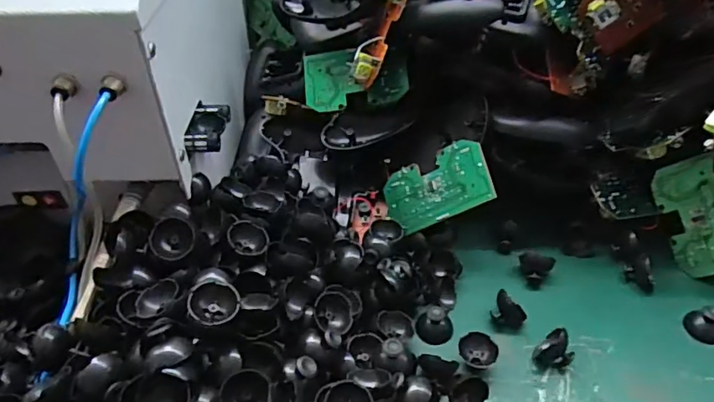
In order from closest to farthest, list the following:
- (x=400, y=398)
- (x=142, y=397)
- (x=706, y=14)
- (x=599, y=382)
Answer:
(x=142, y=397), (x=400, y=398), (x=599, y=382), (x=706, y=14)

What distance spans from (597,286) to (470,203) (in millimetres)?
122

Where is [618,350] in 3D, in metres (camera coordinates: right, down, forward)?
(0.183, 0.105, 0.373)

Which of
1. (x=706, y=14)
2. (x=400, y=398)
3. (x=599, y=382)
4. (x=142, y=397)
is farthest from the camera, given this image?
(x=706, y=14)

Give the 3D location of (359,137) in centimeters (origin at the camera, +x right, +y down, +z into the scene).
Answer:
(0.2, -5.6, 47.1)

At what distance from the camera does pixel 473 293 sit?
414 millimetres

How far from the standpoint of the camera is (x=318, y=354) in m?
0.33

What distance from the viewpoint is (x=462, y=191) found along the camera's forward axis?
1.352 ft

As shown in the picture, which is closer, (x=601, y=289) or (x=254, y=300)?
(x=254, y=300)

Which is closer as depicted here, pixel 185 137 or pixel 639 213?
pixel 185 137

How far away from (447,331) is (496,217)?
11.4 centimetres

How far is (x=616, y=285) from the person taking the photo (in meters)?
0.42

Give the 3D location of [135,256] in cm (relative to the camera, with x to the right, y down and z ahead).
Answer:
(-14.1, 3.6, 34.0)

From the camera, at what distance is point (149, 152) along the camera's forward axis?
0.40m

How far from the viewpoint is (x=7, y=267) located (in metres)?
0.42

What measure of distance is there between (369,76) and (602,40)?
18.6cm

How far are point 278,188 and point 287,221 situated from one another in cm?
4.1

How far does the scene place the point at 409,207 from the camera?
43.8cm

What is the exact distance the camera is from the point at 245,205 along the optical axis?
14.95 inches

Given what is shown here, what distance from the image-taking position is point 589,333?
384 millimetres

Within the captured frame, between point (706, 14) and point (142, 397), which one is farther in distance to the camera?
point (706, 14)

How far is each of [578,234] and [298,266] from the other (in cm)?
24.0

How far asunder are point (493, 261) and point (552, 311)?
6.3 centimetres
